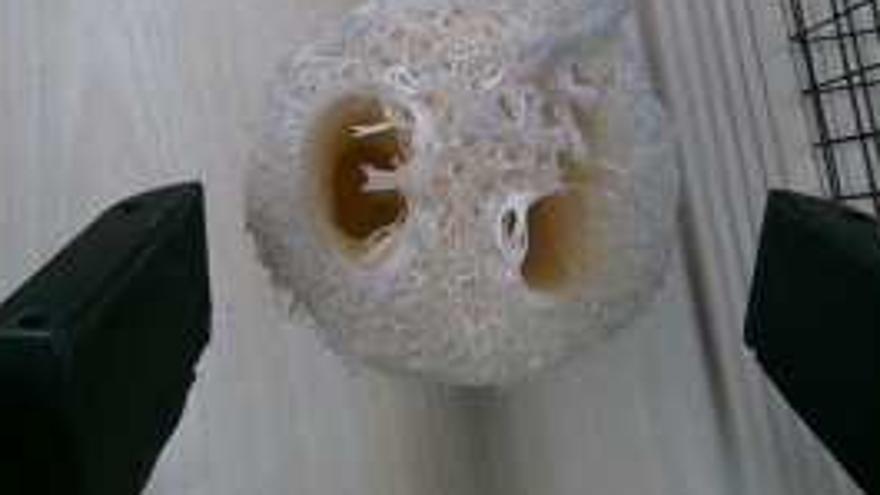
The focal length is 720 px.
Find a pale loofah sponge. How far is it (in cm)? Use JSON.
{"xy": [463, 181], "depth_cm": 10.4}
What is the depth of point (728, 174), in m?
0.180
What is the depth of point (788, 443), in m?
0.174
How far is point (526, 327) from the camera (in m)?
0.105
